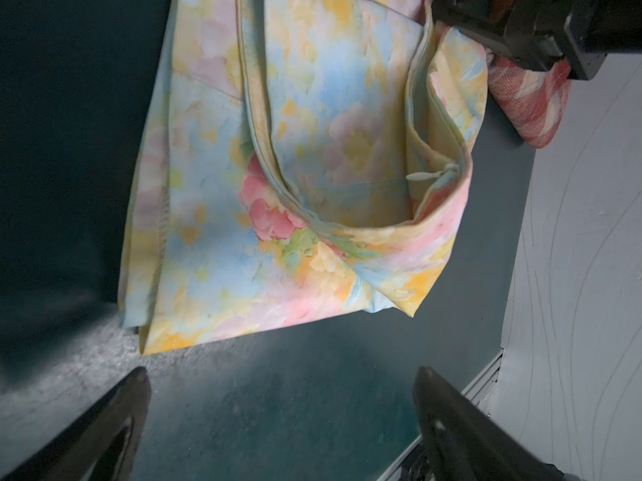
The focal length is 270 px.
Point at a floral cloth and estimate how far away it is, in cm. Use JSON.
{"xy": [304, 167], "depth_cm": 14.2}
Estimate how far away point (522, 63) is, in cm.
17.0
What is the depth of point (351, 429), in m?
0.249
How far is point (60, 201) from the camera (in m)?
0.097
